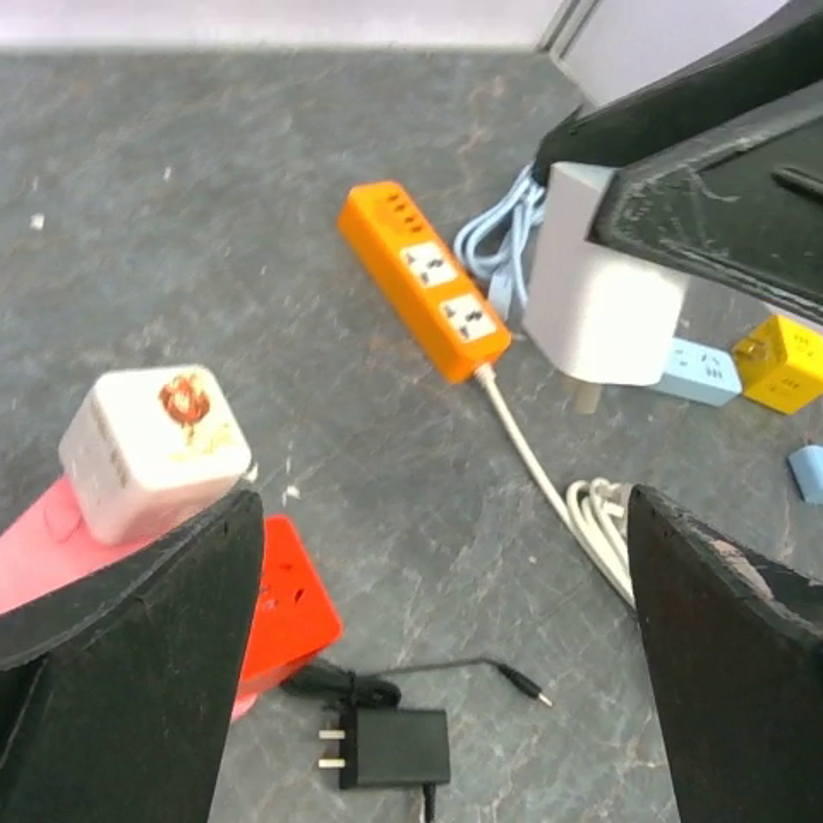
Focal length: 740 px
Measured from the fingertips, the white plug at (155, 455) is 0.19 metres away.
